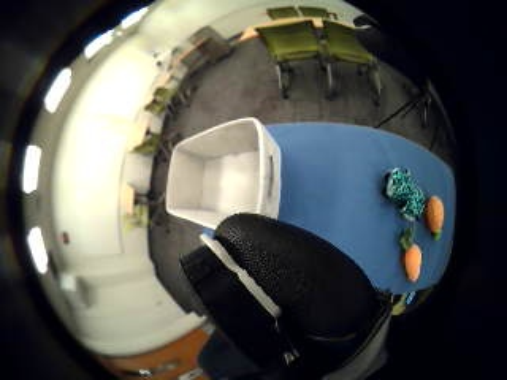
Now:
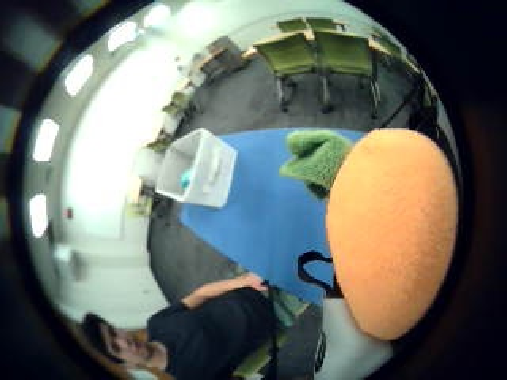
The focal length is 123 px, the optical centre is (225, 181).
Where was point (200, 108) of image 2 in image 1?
[186, 102]
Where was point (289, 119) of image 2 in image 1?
[293, 106]
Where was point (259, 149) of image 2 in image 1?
[312, 150]
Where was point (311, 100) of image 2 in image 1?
[312, 86]
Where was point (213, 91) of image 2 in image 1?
[197, 82]
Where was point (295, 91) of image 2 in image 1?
[292, 76]
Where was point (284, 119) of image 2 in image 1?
[287, 106]
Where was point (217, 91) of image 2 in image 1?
[203, 82]
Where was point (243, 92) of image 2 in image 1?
[233, 81]
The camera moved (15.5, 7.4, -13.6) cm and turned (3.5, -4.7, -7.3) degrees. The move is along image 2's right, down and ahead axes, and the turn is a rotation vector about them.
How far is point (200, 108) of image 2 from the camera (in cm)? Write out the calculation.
Same point in image 1: (186, 102)
Lens distortion: too large to triangulate
Depth ≈ 261.8 cm
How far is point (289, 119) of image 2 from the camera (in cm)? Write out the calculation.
Same point in image 1: (293, 106)
Lens distortion: too large to triangulate
Depth ≈ 116.5 cm
